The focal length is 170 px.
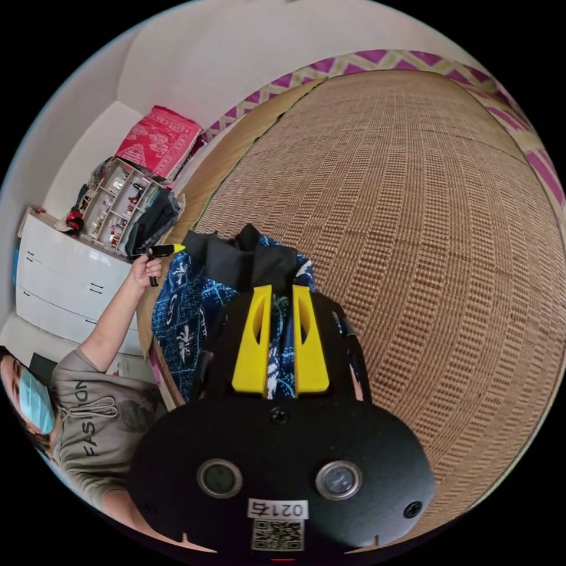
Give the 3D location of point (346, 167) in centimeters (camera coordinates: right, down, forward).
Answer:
(14.1, -27.7, 31.0)

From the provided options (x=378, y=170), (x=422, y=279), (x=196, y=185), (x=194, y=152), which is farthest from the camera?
(x=194, y=152)

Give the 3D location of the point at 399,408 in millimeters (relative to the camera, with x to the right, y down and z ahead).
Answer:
(144, 151, 148)

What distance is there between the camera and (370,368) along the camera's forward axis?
18.5cm

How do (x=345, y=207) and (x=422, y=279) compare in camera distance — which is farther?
(x=345, y=207)

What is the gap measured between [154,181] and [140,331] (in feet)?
9.710

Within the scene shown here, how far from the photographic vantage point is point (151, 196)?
219.6 cm

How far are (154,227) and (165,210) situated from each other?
0.147 meters

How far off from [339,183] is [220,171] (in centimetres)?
79.7

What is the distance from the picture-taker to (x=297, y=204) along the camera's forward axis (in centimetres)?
35.1

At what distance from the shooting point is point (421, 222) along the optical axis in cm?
19.5

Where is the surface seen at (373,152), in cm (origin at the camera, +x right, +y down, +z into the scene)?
(20.7, -31.9, 28.1)

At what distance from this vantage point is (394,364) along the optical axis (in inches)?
6.70

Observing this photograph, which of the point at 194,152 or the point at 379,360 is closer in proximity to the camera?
the point at 379,360

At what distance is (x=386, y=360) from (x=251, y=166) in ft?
2.520

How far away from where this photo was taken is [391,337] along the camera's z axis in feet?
0.600

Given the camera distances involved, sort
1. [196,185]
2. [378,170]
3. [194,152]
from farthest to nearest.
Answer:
[194,152] > [196,185] > [378,170]

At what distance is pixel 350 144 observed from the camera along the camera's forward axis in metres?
0.334

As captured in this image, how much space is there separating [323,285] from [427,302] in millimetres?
153

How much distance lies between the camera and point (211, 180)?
0.803m

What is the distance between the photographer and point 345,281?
0.240m

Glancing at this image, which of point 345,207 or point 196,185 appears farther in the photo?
point 196,185

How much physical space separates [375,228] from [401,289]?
0.108 meters
